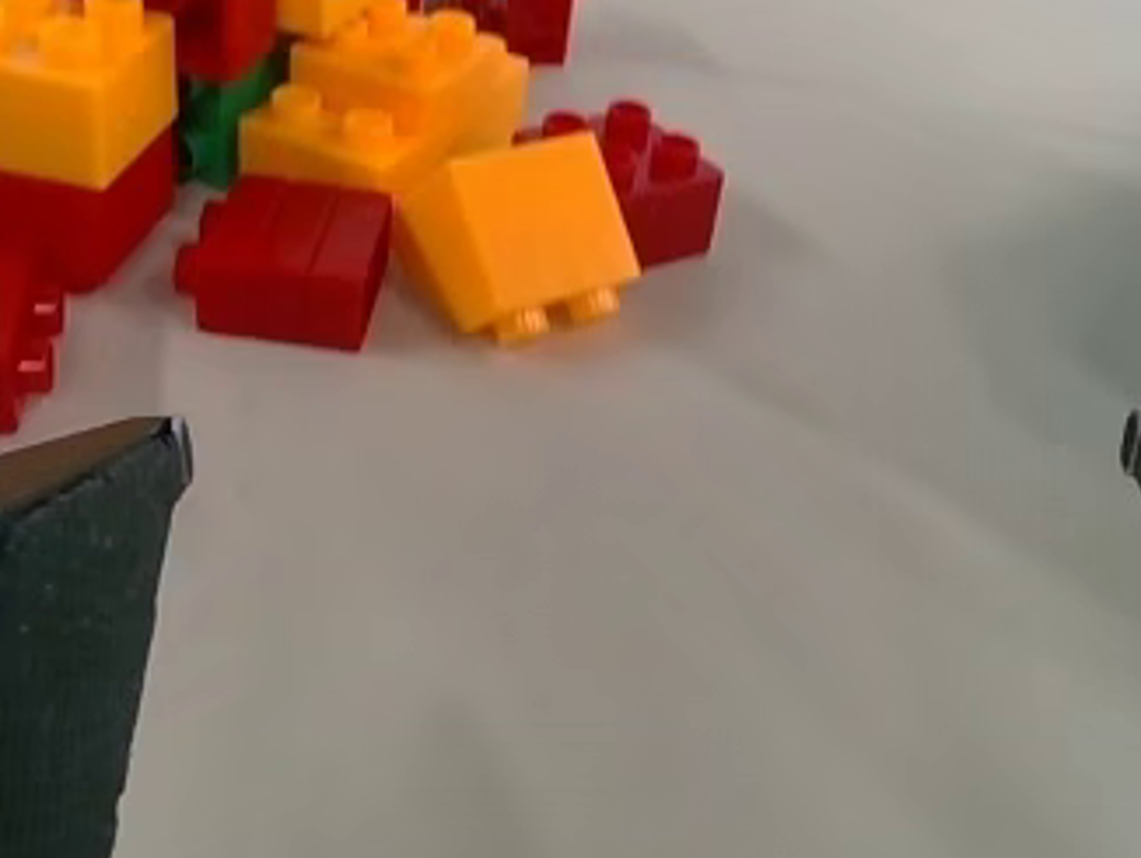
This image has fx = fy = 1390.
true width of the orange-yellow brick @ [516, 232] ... 38 mm.
